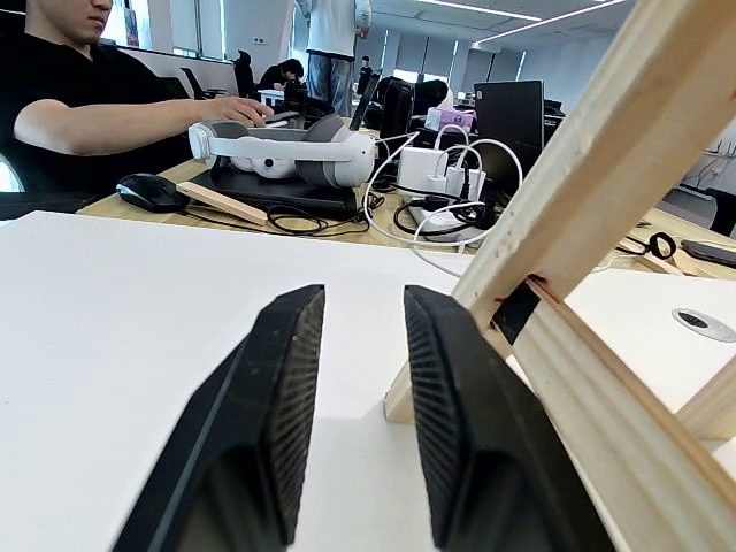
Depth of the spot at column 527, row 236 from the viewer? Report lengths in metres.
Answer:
0.10 m.
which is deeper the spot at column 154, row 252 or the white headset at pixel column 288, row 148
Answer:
The white headset at pixel column 288, row 148.
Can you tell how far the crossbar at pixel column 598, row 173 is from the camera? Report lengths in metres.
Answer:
0.09 m.
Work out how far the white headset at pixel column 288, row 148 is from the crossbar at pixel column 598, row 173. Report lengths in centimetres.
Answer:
49 cm.
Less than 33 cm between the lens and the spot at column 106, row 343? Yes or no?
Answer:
Yes.
